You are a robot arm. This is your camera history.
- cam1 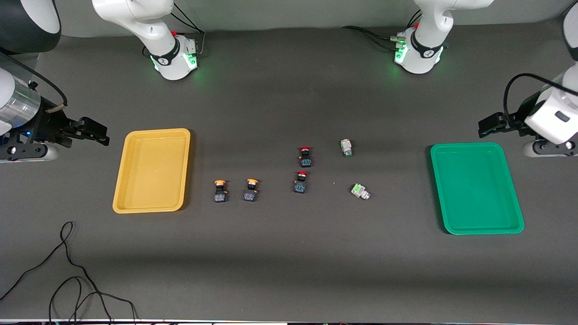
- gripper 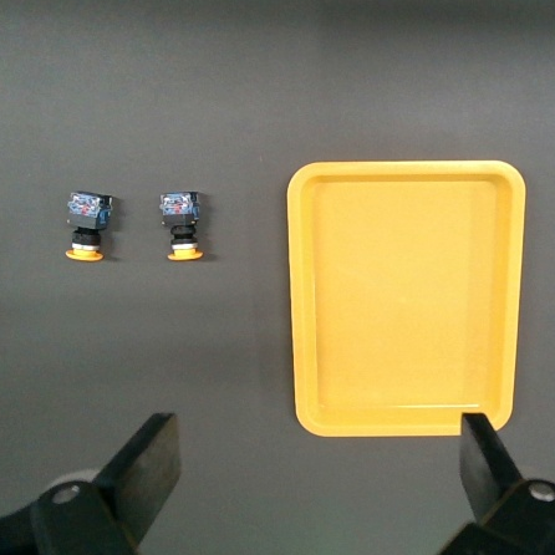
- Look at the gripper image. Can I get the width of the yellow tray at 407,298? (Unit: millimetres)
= 266
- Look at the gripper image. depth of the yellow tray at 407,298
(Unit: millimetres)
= 588
